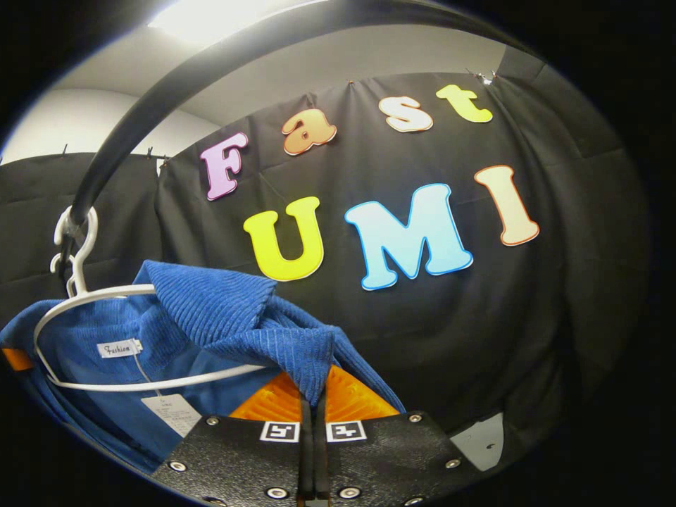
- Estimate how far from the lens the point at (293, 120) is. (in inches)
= 30.4
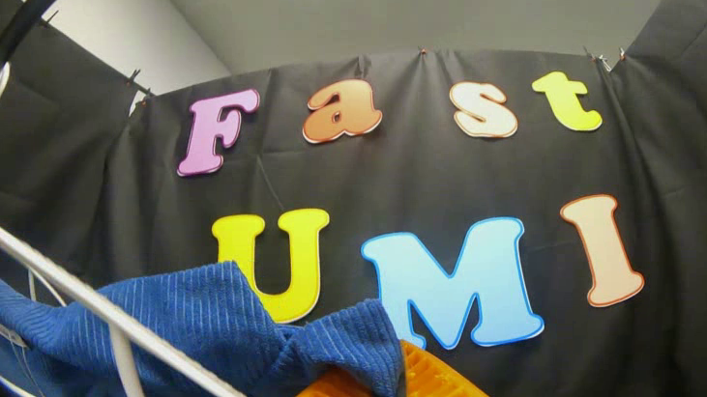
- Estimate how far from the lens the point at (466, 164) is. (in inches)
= 26.7
